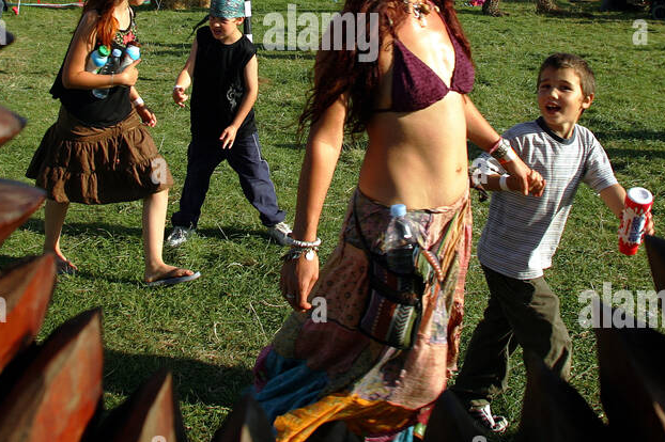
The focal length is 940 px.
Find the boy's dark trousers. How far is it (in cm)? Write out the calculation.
Position in the image: (510, 330)
Opposite edges: (464, 403), (548, 285)
Span in the image = √((548 - 464)² + (403 - 285)²) = 145 px
True span ≈ 45.0 cm
Distance = focal length × true span / span in the image = 940 × 45.0 / 145 = 291.7 cm
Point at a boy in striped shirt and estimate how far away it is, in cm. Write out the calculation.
Position in the image: (532, 236)
Opposite edges: (488, 427), (576, 54)
Span in the image = √((576 - 488)² + (427 - 54)²) = 383 px
True span ≈ 121.7 cm
Distance = focal length × true span / span in the image = 940 × 121.7 / 383 = 298.7 cm
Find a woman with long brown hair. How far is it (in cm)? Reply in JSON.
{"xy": [410, 162], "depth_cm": 235.2}
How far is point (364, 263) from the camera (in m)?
2.357
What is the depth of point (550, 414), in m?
1.299
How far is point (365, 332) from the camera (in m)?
2.304
